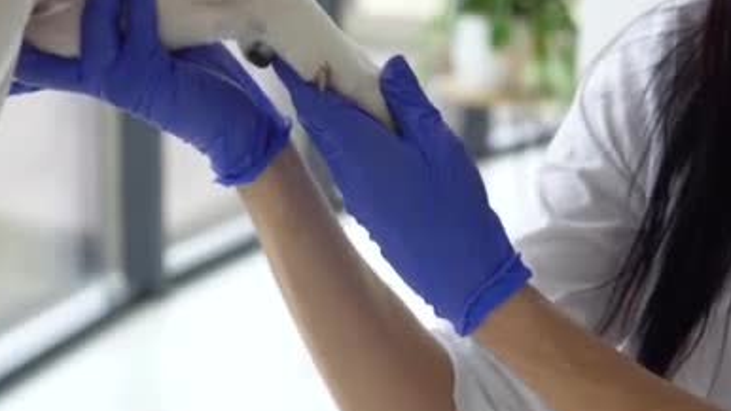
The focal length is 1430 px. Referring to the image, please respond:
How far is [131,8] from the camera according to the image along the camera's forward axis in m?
1.04

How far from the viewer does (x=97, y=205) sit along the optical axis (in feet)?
10.9

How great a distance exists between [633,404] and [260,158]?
355mm

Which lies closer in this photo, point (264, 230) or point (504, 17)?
point (264, 230)

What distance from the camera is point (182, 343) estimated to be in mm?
3127

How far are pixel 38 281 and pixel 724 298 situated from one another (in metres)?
2.12

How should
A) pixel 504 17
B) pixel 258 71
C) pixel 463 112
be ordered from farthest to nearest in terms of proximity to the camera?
pixel 463 112 > pixel 504 17 > pixel 258 71

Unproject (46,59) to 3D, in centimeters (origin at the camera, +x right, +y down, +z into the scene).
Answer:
(-24, -11, 106)

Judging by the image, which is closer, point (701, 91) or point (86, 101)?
point (701, 91)

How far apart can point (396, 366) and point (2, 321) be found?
1929 mm

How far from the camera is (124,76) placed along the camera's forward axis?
107cm

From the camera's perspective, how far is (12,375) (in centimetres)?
284

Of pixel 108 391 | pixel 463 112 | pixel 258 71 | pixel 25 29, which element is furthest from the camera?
pixel 463 112

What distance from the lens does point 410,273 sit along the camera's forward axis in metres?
1.14

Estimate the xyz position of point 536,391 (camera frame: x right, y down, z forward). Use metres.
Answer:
(0.13, 0.14, 1.12)

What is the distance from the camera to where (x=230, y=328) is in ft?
10.6

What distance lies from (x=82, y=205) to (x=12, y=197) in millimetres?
273

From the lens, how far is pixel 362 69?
1.13 m

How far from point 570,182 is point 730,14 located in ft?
0.67

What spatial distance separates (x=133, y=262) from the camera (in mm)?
3351

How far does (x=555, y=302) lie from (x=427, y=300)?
0.72 feet

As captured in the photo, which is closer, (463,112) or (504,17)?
(504,17)

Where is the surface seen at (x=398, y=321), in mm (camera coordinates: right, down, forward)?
(29, 103, 1278)
